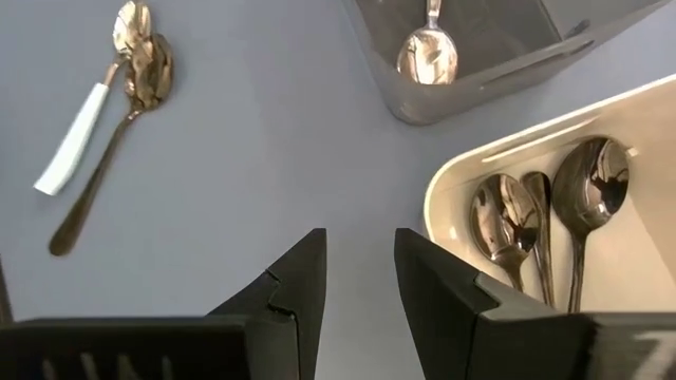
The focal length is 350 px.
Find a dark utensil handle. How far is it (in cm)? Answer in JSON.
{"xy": [64, 238], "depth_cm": 24.6}
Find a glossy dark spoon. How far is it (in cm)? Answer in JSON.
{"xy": [149, 80], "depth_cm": 24.3}
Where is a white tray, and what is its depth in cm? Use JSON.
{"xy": [630, 267], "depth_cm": 20.2}
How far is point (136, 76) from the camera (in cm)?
24.4
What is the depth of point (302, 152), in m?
0.237
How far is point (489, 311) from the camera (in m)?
0.061
